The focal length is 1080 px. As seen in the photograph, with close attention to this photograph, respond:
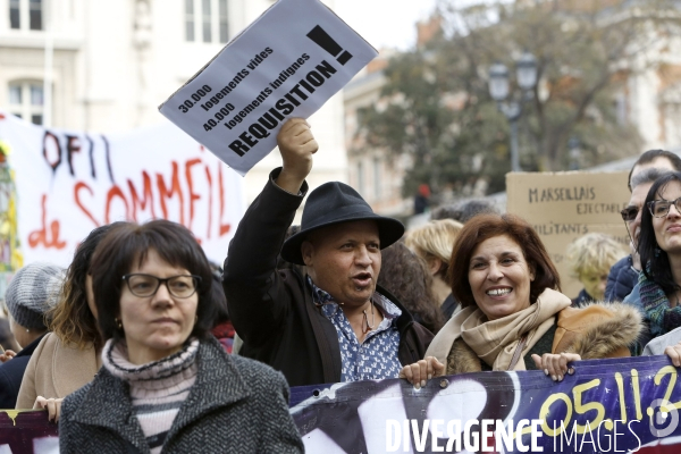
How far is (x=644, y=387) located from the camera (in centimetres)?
370

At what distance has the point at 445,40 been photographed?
3269 centimetres

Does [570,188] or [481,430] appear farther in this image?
[570,188]

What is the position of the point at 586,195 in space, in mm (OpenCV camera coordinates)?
(1652, -210, 7270)

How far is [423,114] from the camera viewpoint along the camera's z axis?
39.2m

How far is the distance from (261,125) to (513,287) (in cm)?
107

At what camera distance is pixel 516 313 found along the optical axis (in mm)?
3816

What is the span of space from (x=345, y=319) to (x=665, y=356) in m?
1.11

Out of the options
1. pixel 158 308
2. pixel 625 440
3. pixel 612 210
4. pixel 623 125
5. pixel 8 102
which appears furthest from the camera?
pixel 623 125

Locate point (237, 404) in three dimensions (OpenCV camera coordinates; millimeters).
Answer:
(-257, 445, 2707)

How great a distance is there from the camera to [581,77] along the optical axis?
32875 millimetres

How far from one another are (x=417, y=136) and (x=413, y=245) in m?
35.0

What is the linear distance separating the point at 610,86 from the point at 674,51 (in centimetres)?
1243

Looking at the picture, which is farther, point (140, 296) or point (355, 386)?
point (355, 386)

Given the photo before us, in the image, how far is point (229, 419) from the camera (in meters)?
2.69

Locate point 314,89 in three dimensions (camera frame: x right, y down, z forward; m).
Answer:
(-0.09, -0.47, 3.71)

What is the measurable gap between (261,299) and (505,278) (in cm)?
93

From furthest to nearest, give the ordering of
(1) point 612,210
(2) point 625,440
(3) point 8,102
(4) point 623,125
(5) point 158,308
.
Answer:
(4) point 623,125
(3) point 8,102
(1) point 612,210
(2) point 625,440
(5) point 158,308

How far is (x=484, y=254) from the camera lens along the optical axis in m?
3.97

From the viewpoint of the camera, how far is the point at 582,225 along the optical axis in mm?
7316

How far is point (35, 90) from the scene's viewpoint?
1198 inches

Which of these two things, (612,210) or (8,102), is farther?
(8,102)

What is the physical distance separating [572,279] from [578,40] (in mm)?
25782
